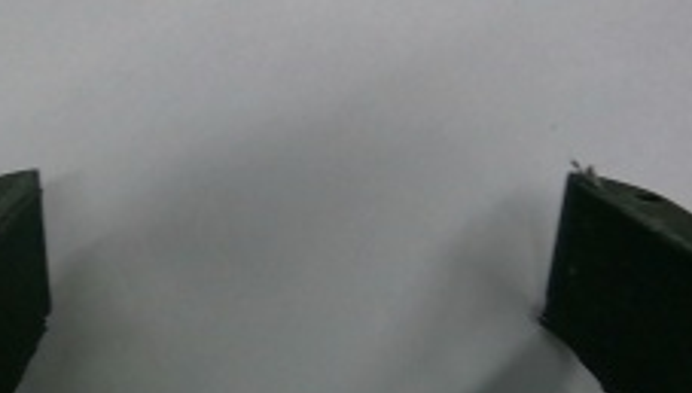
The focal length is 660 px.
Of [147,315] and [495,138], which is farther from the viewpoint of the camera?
[495,138]

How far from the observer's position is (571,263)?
9.7 centimetres

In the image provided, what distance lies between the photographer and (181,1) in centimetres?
13.7

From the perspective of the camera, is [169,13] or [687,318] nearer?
[687,318]

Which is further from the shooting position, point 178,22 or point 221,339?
point 178,22

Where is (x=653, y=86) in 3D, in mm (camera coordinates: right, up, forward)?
(62, 23, 145)

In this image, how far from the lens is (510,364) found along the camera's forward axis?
0.118 metres

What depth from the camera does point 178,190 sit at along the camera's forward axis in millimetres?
120

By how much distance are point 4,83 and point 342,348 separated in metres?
0.084

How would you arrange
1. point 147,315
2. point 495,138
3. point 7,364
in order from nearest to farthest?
1. point 7,364
2. point 147,315
3. point 495,138

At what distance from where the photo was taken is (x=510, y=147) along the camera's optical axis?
0.134 m

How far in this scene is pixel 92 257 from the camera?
0.371 feet

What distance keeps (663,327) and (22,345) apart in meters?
0.078

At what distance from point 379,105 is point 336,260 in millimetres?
34

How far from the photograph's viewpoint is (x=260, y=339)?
0.112m

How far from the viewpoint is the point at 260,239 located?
4.70 inches

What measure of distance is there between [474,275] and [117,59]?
81mm

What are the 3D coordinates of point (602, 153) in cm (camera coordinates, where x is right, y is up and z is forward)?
(4.9, 0.9, 13.7)

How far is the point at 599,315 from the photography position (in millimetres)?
92

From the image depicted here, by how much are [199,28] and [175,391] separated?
7.3 cm

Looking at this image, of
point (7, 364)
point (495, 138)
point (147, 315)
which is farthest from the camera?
point (495, 138)

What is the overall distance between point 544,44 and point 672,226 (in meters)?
0.071

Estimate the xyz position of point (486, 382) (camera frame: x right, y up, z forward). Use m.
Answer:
(0.022, -0.031, 0.116)
